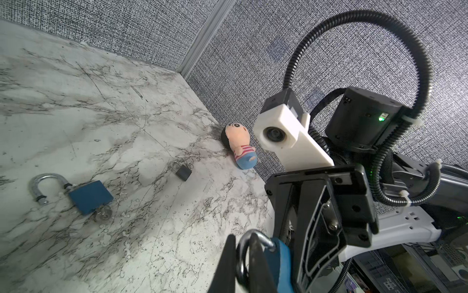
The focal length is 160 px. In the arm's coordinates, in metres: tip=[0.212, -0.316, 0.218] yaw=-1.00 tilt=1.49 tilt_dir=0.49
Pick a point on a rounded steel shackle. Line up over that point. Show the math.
Rounded steel shackle: at (243, 250)
Spot straight below the gripper: (239, 245)
Offset right in the picture ≈ -0.007 m (measured in the arm's xy plane; from this camera angle, the point appears right of the landing spot)
Offset up in the picture ≈ -0.010 m
Picture right, in the arm's axes = (cos(yaw), sin(yaw)) = (cos(-1.00), sin(-1.00)) = (0.540, -0.841)
Picture up, in the arm's axes = (-sin(yaw), cos(yaw)) = (0.841, 0.540)
Move = offset right × picture right + offset up × picture up = -0.007 × (0.540, -0.841) + (-0.010) × (0.841, 0.540) = (-0.012, 0.000) m
Target = tip + move = (0.212, -0.316) + (-0.012, 0.000) = (0.200, -0.316) m
Length of the move = √((-0.012)² + 0.000²) = 0.012 m
Lined up already (within 0.02 m)? 0.012 < 0.02, so yes
